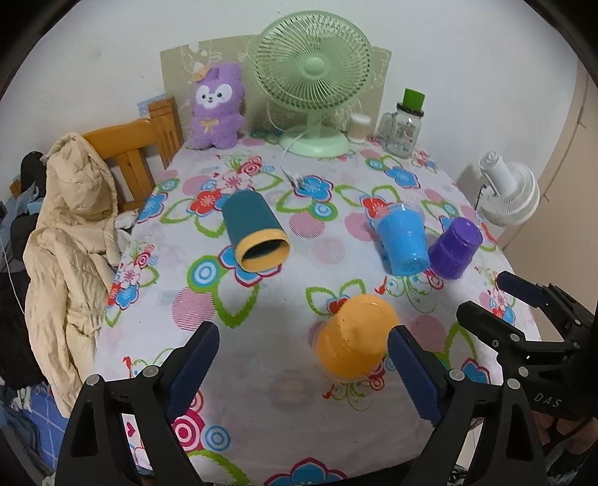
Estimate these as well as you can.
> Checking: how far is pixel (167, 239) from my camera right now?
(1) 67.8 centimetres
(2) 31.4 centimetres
2
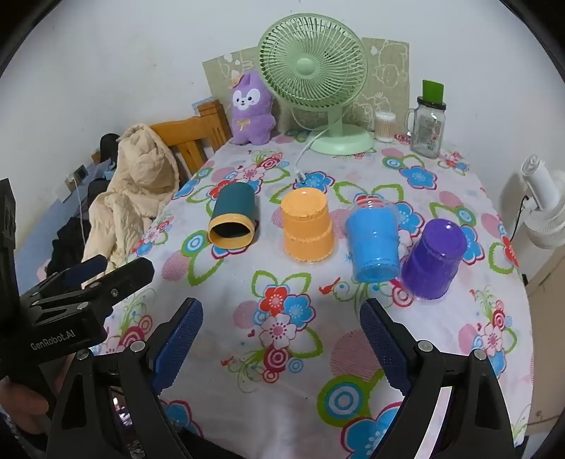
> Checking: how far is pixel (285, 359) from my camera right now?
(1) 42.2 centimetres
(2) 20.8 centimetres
2
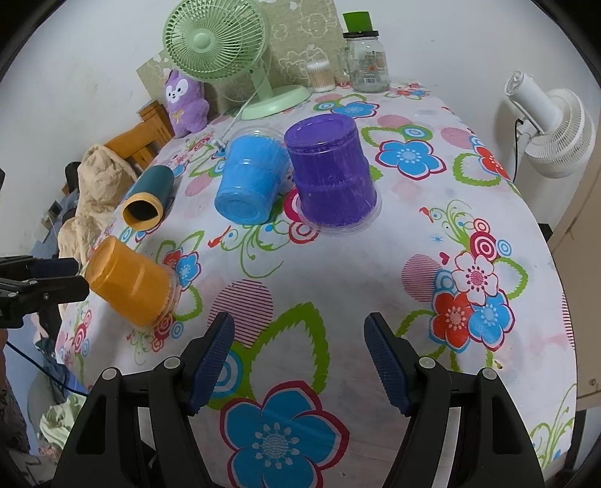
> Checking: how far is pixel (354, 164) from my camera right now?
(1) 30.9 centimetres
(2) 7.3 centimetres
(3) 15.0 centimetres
3
